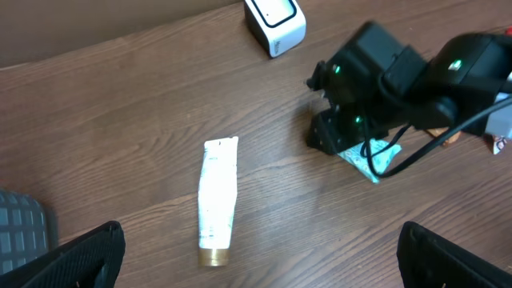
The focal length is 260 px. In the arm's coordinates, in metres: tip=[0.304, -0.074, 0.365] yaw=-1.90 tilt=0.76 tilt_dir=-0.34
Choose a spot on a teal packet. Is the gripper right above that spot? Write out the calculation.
Teal packet: pixel (358, 161)
Going straight down, the gripper lands at: (252, 228)
Error right in the picture ≈ 0.193 m
Error up in the picture ≈ 0.120 m
Picture right, in the arm's axes = (cos(yaw), sin(yaw)) = (cos(-1.90), sin(-1.90)) = (-0.323, -0.946)
Picture up, in the arm's axes = (-sin(yaw), cos(yaw)) = (0.946, -0.323)
Move = error right × picture right + error up × picture up = 0.193 × (-0.323, -0.946) + 0.120 × (0.946, -0.323) = (0.051, -0.221) m
Target = tip + move = (0.304, -0.074) + (0.051, -0.221) = (0.355, -0.295) m
Length of the move = √(0.051² + (-0.221)²) = 0.227 m
Lined up (within 0.02 m)? 0.227 ≥ 0.02, so no
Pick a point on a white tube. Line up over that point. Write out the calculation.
White tube: pixel (218, 181)
Going straight down, the gripper lands at: (252, 228)
Error right in the picture ≈ -0.060 m
Error up in the picture ≈ 0.078 m
Picture right, in the arm's axes = (cos(yaw), sin(yaw)) = (cos(-1.90), sin(-1.90)) = (-0.323, -0.946)
Picture up, in the arm's axes = (-sin(yaw), cos(yaw)) = (0.946, -0.323)
Move = error right × picture right + error up × picture up = -0.060 × (-0.323, -0.946) + 0.078 × (0.946, -0.323) = (0.093, 0.032) m
Target = tip + move = (0.304, -0.074) + (0.093, 0.032) = (0.397, -0.042) m
Length of the move = √(0.093² + 0.032²) = 0.098 m
Lined up to begin with (within 0.02 m)? 0.098 ≥ 0.02, so no
